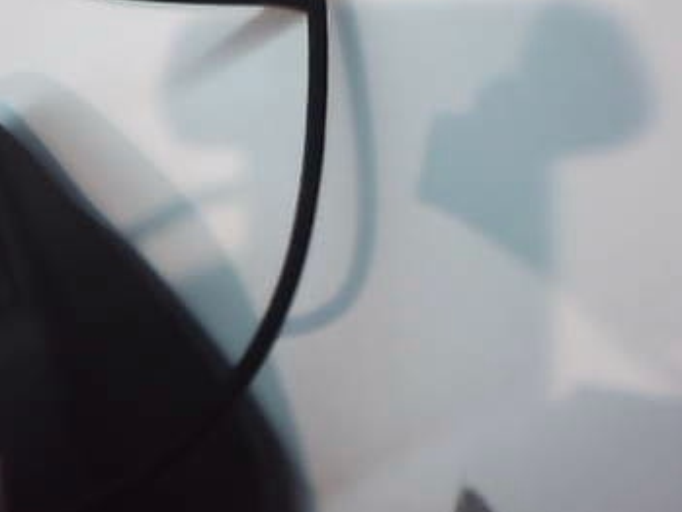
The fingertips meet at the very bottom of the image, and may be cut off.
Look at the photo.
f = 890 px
The forward distance from the fingertips along the gripper's axis to the black mouse located at (x=12, y=395) is 4.3 cm.
The side offset from the fingertips to the black mouse located at (x=12, y=395) works out to 4.1 cm left.
